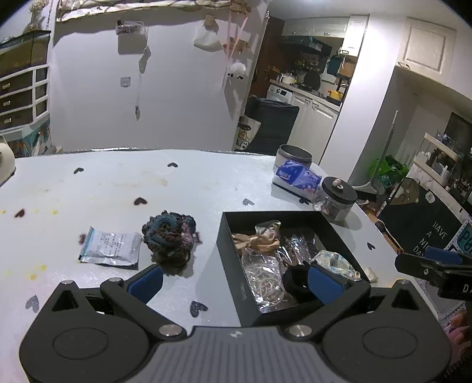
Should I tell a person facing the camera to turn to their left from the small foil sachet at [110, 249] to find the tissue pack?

Yes.

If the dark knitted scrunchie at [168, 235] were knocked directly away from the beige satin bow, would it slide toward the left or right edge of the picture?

Left.

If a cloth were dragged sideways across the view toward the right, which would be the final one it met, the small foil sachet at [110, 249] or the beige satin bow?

The beige satin bow.

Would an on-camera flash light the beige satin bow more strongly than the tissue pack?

Yes.

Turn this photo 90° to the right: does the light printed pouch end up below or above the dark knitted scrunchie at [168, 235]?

Below.

